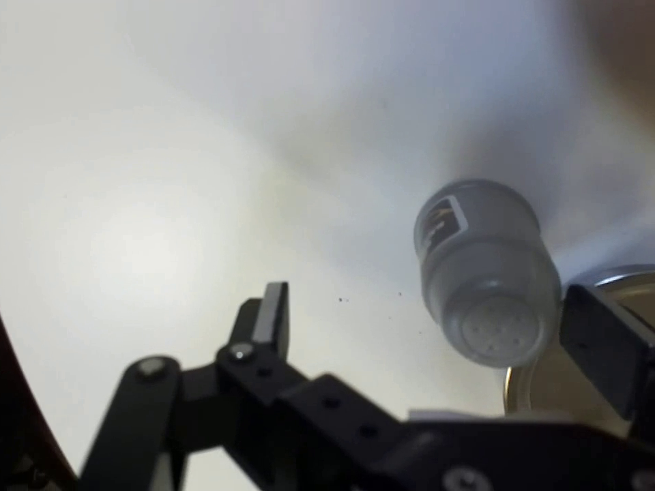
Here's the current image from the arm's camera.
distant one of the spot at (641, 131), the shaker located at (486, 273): The spot at (641, 131)
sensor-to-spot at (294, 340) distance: 24.0 centimetres
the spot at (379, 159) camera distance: 19.8 centimetres
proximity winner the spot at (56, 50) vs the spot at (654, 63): The spot at (654, 63)
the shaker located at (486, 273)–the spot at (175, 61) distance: 14.7 centimetres
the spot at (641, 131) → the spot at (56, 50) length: 22.9 centimetres
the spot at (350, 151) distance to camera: 20.0 centimetres
